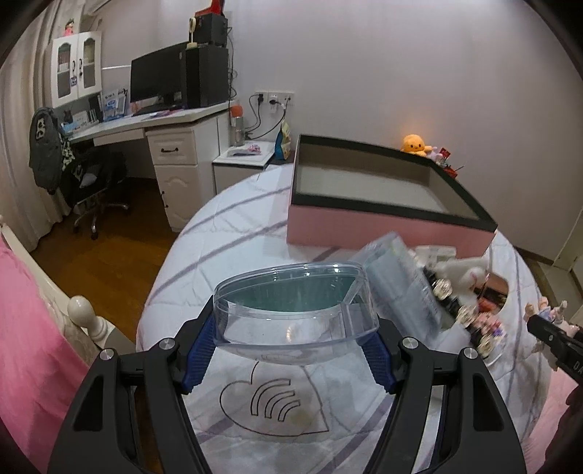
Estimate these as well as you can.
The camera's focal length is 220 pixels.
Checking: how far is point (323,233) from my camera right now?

approximately 22.7 cm

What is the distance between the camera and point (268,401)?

approximately 11.5 cm

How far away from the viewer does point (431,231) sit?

approximately 21.2 cm

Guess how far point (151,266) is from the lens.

approximately 109.3 cm

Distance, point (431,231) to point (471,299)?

approximately 9.7 cm

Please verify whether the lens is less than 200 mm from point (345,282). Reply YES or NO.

YES

